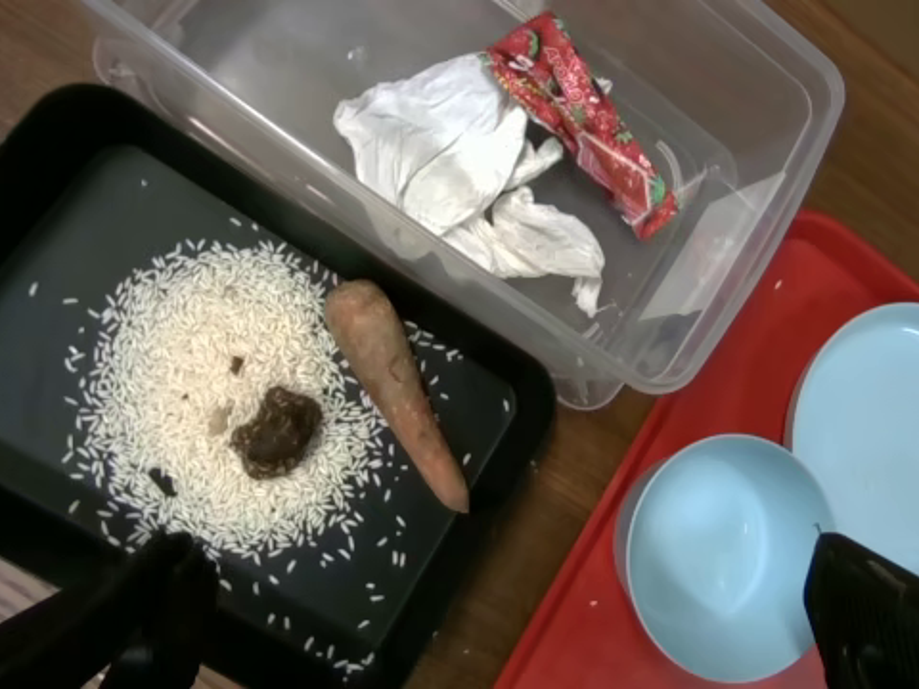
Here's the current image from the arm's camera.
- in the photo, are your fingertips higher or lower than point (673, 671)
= higher
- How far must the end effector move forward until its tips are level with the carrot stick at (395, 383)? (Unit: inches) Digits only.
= 7.4
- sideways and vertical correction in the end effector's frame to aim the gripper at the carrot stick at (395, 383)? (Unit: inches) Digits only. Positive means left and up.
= 2.1, -2.9
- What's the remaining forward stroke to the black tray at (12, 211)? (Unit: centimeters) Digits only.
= 20.7
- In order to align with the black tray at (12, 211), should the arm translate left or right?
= left
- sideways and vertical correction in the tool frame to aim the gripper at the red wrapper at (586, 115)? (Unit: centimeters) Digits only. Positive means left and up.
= -4.1, 3.6
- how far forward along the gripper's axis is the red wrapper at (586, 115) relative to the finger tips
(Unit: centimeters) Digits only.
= 28.9
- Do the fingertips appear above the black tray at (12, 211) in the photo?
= no
